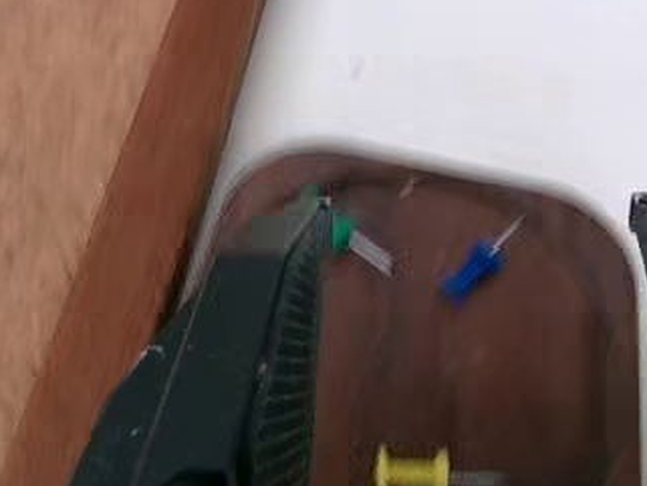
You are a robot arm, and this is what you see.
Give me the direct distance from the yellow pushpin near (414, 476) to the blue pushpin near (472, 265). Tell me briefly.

About 0.047 m.

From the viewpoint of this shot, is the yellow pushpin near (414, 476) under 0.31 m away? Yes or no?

Yes

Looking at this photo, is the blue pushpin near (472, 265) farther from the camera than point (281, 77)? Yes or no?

No

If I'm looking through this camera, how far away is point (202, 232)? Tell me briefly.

Approximately 0.176 m.

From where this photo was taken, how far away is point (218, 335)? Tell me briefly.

About 0.070 m.

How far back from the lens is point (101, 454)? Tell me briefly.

Somewhere near 0.066 m.

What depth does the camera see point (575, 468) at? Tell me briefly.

About 0.156 m.

